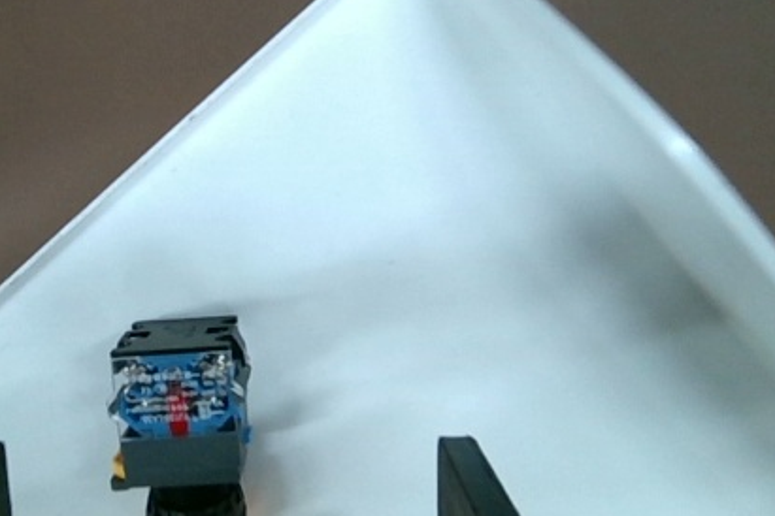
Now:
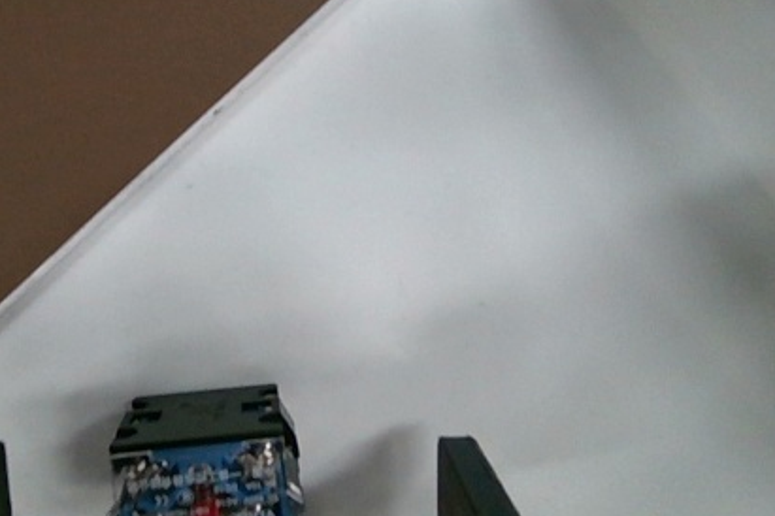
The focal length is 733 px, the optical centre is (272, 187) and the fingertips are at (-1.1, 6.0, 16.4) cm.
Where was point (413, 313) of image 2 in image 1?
[341, 265]
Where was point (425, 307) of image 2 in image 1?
[350, 261]
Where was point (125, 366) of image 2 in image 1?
[127, 297]
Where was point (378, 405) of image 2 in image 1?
[312, 331]
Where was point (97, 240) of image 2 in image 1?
[106, 207]
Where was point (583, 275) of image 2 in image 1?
[473, 243]
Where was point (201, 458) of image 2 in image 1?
[173, 363]
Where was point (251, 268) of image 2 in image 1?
[221, 228]
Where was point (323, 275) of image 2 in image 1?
[274, 235]
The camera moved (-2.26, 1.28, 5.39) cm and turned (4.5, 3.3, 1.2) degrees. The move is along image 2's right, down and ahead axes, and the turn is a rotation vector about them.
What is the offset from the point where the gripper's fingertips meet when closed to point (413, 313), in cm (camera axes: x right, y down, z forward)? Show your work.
Same point in image 1: (341, 265)
Lens distortion: small
Corrected for the turn = (341, 265) rotated by (-4.5, -3.3, -1.2) degrees = (301, 322)
Shift in x = 301 - 413 = -112 px
Pixels from centre = 301 - 272 = 29 px
Depth = (focal length * move right - pixels from centre * move ahead) / shift = (733 * (-2.26) - 29 * 5.39) / (-112) = (-1656.58 - 156.31) / (-112) = -1812.89 / (-112) = 16.2 cm
Right of the camera = (x - centre x) * depth / focal length = (413 - 272) * 16.2 / 733 = 3.1 cm
Down from the camera = (y - centre y) * depth / focal length = (313 - 187) * 16.2 / 733 = 2.8 cm
Offset = (right, down, depth) - fingertips = (3.1, 2.8, 16.2) - (-1.1, 6.0, 16.4) = (4.2, -3.2, -0.2) cm
If I closed now, would that point be between the fingertips? no
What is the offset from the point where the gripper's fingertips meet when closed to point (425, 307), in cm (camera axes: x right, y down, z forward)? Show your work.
Same point in image 1: (350, 261)
Lens distortion: small
Corrected for the turn = (350, 261) rotated by (-4.5, -3.3, -1.2) degrees = (310, 318)
Shift in x = 310 - 425 = -115 px
Pixels from centre = 310 - 272 = 38 px
Depth = (focal length * move right - pixels from centre * move ahead) / shift = (733 * (-2.26) - 38 * 5.39) / (-115) = (-1656.58 - 204.82) / (-115) = -1861.4 / (-115) = 16.2 cm
Right of the camera = (x - centre x) * depth / focal length = (425 - 272) * 16.2 / 733 = 3.4 cm
Down from the camera = (y - centre y) * depth / focal length = (307 - 187) * 16.2 / 733 = 2.7 cm
Offset = (right, down, depth) - fingertips = (3.4, 2.7, 16.2) - (-1.1, 6.0, 16.4) = (4.5, -3.3, -0.2) cm
If I closed now, would that point be between the fingertips? no
